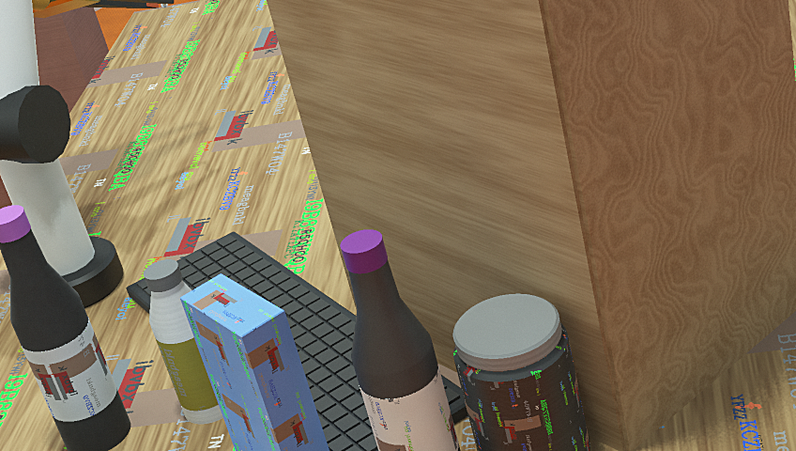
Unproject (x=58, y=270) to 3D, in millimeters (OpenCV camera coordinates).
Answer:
(-347, 46, 1460)

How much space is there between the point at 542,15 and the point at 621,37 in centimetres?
7.7

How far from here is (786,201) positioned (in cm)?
114.5

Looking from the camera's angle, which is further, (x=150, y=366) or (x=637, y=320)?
(x=150, y=366)

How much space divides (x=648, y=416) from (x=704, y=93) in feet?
0.824

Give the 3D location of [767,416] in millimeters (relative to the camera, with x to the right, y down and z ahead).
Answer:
(283, 146, 1093)

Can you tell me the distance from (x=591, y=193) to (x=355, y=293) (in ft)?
0.588

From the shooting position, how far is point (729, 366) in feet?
3.782

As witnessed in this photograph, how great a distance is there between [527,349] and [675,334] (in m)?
0.145

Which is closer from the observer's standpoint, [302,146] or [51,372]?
[51,372]

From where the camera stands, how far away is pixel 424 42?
1024mm

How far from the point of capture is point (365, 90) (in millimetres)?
1116

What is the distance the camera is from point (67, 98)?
2.882m

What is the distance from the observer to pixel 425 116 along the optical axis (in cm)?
107.0

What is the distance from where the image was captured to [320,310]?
133.2 cm

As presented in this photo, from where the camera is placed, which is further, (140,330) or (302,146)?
(302,146)

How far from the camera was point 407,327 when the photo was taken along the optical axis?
101.5 cm

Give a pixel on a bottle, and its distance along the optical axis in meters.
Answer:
(394, 356), 1.012 meters
